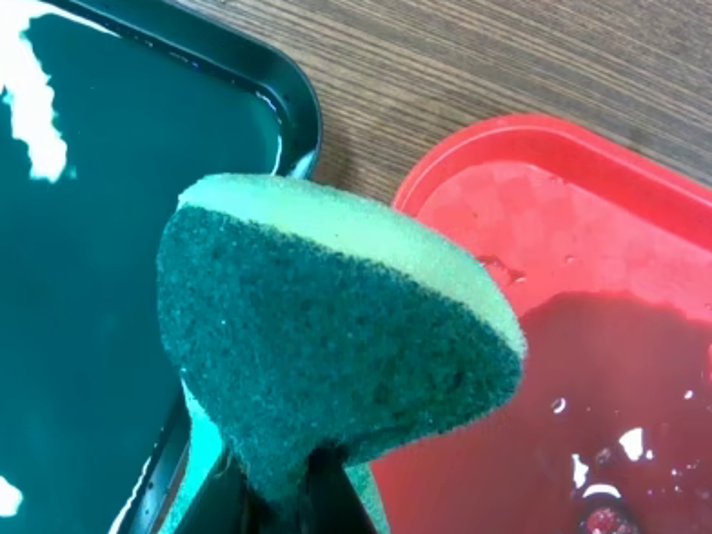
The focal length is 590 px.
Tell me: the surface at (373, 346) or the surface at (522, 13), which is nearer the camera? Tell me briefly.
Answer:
The surface at (373, 346), by the look of it.
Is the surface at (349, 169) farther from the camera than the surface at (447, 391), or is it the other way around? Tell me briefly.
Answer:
Farther: the surface at (349, 169)
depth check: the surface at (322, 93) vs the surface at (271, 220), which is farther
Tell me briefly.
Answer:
The surface at (322, 93) is more distant.
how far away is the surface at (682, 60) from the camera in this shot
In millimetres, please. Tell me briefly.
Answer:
It's about 233 mm away.
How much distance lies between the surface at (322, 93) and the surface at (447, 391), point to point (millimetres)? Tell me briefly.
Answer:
Close to 151 mm.
